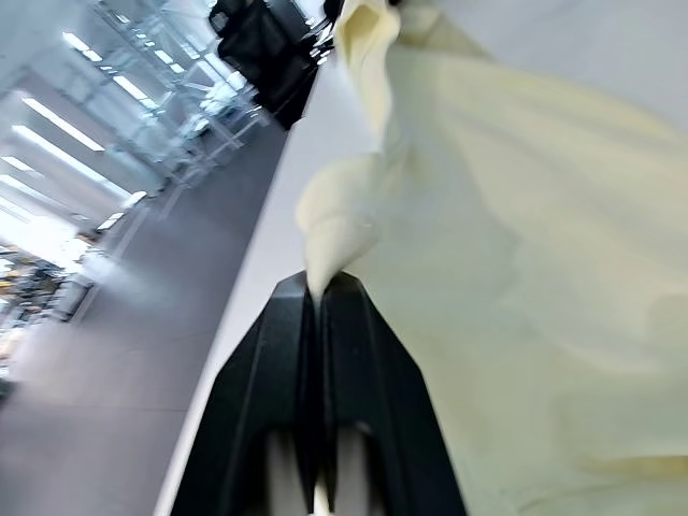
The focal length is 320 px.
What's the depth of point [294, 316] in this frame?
0.068 m

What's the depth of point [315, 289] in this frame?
0.077 m

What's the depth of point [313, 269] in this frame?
0.082 m

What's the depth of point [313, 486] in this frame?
0.064 m

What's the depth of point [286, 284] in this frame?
0.077 m

